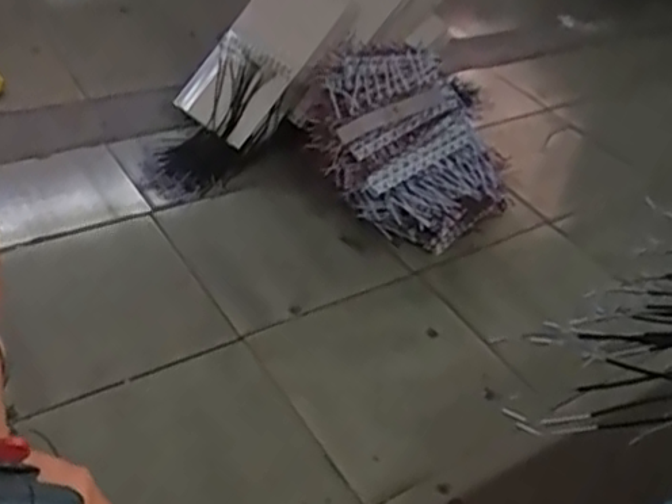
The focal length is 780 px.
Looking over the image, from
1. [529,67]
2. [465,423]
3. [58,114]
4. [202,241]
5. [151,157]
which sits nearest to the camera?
[465,423]

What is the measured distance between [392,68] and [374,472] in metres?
0.97

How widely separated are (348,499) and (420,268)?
583 mm

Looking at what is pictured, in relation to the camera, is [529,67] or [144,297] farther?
[529,67]

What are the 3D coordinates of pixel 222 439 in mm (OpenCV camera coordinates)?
(-184, 306, 1277)

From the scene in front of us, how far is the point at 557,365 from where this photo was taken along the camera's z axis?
130.8cm

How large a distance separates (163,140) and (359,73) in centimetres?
54.3

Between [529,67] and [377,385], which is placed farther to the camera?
[529,67]

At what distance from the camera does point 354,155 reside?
5.682ft

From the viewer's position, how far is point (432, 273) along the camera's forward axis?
1653 millimetres

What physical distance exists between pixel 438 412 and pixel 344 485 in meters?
0.24

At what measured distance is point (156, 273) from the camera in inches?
63.20

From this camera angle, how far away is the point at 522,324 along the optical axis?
147.6 centimetres

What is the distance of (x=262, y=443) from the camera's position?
1.28 metres

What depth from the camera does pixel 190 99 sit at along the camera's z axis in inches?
82.19

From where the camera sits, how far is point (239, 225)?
5.845 ft

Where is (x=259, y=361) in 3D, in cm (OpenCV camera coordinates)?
(-14.0, 19.9, 142.9)

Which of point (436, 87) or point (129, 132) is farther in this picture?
point (129, 132)

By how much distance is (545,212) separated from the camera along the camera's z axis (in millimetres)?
1872

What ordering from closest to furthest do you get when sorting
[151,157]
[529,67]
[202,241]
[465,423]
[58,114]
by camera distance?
[465,423] → [202,241] → [151,157] → [58,114] → [529,67]

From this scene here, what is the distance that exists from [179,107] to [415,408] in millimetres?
1120

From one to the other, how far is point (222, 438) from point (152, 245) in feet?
1.77

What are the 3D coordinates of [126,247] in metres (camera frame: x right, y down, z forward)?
(-0.446, -0.010, 1.679)
